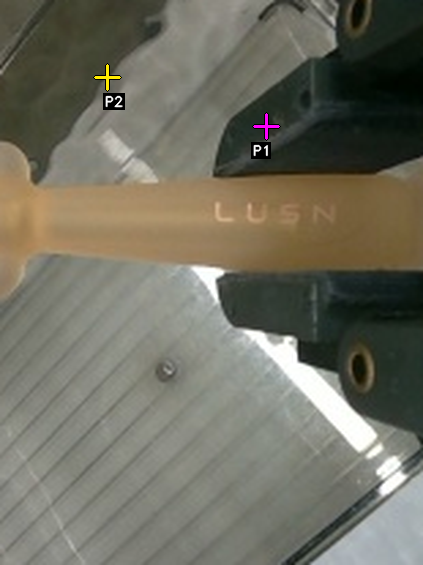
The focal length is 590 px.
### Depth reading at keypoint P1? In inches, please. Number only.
3.1

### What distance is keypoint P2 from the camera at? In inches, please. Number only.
7.8

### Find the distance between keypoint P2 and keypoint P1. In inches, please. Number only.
5.3

